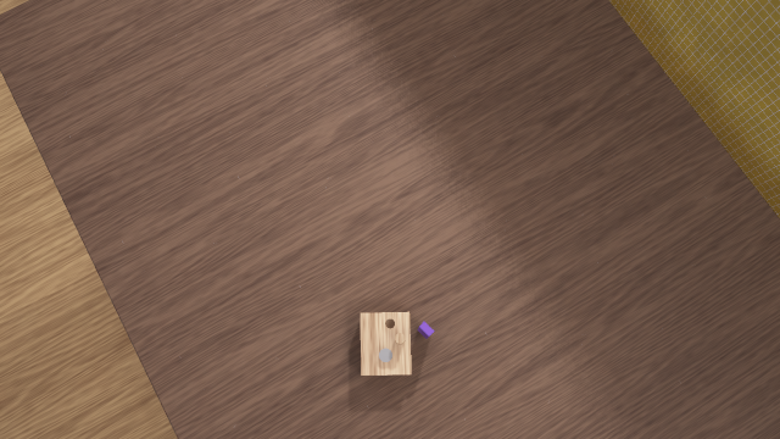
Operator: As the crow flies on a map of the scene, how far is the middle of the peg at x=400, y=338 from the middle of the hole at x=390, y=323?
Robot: 2.0 centimetres
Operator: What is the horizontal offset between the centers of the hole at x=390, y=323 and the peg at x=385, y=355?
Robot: 3.4 centimetres
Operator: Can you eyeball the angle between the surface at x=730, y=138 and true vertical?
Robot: 0°
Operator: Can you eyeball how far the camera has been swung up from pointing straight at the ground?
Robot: 14°
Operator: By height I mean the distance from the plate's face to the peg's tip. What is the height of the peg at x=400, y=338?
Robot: 2.3 centimetres
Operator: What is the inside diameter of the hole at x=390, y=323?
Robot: 1.1 centimetres
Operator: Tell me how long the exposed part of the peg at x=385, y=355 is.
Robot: 0.7 centimetres
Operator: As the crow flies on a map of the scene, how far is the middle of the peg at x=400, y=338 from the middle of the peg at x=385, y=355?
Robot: 2.3 centimetres
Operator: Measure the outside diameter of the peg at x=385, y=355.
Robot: 1.4 centimetres
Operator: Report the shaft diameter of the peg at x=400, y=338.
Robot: 1.1 centimetres
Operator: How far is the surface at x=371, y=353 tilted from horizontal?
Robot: 0°
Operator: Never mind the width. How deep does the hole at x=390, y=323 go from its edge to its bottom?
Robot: 0.9 centimetres
